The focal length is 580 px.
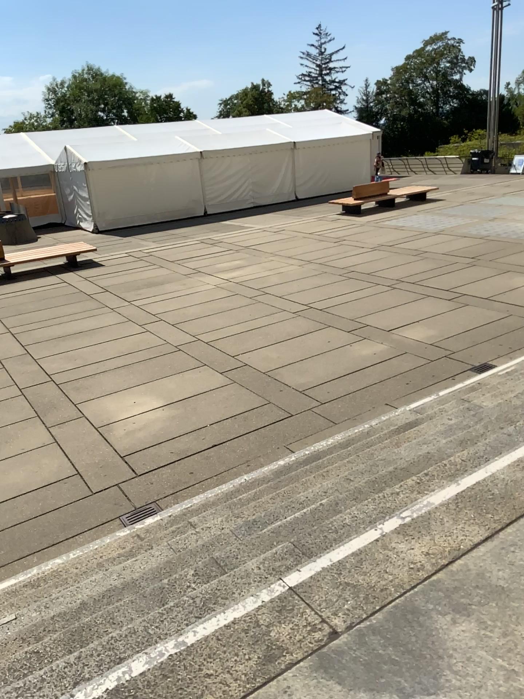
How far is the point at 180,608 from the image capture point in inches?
88.4

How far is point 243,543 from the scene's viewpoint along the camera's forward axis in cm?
277

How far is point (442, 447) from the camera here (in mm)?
3451

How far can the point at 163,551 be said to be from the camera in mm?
3125

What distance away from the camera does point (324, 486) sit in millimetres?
3475

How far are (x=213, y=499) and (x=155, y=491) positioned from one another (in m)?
0.87

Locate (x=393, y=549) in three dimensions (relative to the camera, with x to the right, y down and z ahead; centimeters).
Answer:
(51, 80, 224)

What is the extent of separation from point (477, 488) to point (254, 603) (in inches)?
45.3

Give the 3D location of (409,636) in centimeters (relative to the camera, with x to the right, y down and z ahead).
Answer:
(47, 94, 184)

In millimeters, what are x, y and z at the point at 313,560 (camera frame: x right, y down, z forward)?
(208, 856, 2270)

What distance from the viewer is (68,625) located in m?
2.44

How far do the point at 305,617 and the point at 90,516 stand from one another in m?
3.06

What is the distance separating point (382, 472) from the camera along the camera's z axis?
3371 millimetres

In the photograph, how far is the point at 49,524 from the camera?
4.47 meters

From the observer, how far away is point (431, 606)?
194cm
